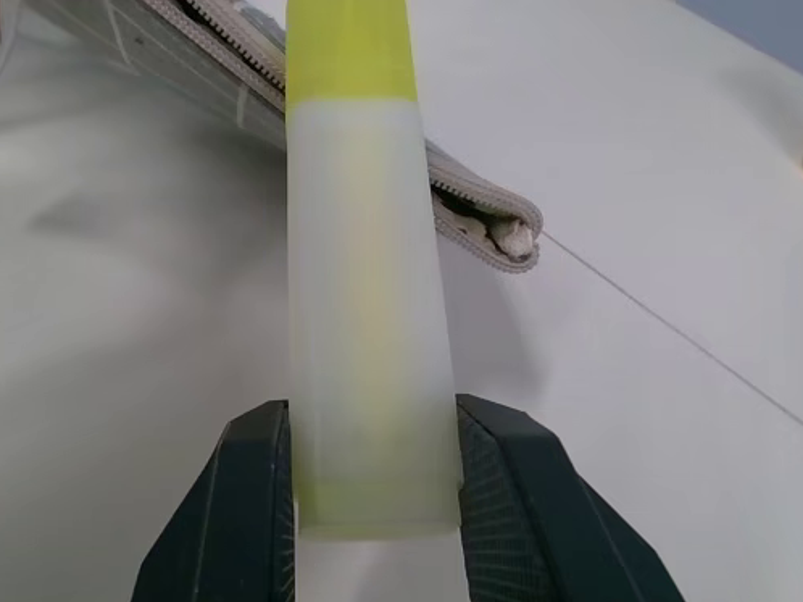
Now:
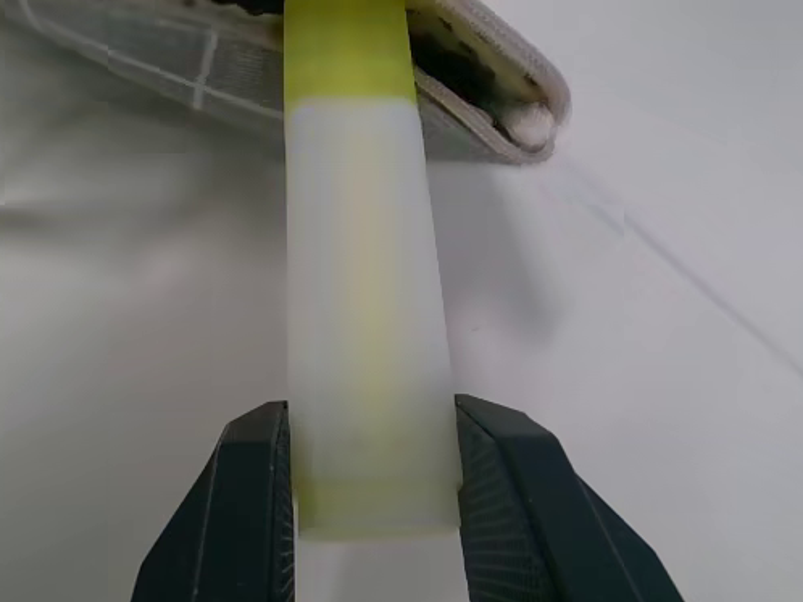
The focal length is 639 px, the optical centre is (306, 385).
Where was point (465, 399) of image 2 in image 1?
on the gripper
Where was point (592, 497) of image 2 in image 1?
on the gripper
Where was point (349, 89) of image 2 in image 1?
moved
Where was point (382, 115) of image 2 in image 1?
moved
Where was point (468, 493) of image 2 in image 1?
on the gripper
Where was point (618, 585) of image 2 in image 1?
on the gripper
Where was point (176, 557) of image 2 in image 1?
on the gripper
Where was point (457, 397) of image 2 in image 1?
on the gripper
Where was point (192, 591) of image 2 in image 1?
on the gripper
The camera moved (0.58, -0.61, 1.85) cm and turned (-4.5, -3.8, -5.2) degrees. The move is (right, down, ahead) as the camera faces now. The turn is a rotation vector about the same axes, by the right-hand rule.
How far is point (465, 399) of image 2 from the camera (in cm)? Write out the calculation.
Same point in image 1: it moves with the camera, so can't triangulate
Depth: about 8.8 cm
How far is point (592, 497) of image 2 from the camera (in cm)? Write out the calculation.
Same point in image 1: it moves with the camera, so can't triangulate
Depth: about 6.8 cm
